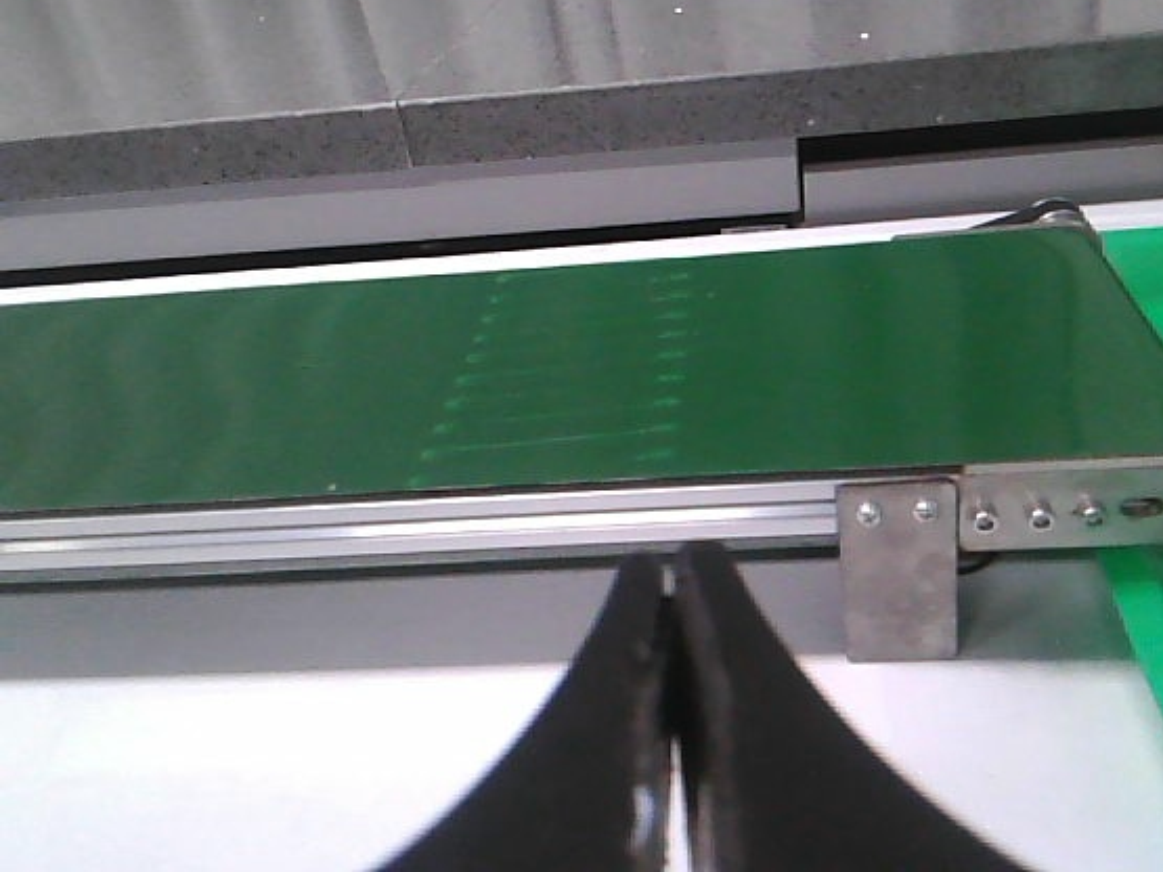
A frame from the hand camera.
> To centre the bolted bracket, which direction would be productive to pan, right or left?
Right
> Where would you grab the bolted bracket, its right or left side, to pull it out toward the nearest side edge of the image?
Right
